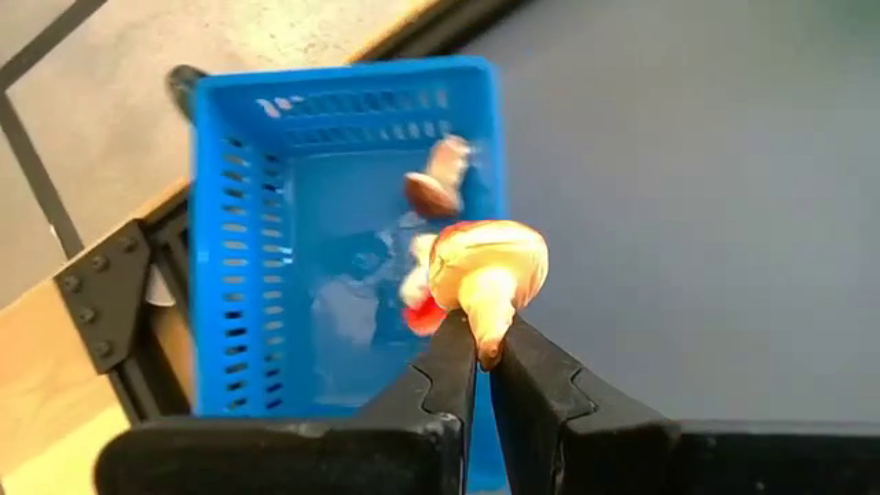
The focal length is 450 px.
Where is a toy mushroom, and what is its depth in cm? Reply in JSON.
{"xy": [432, 194], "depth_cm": 19.6}
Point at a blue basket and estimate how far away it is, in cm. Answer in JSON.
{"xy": [312, 136], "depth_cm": 20.5}
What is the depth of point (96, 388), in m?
0.259
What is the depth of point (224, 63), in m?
1.244
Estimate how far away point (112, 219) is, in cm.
130.7
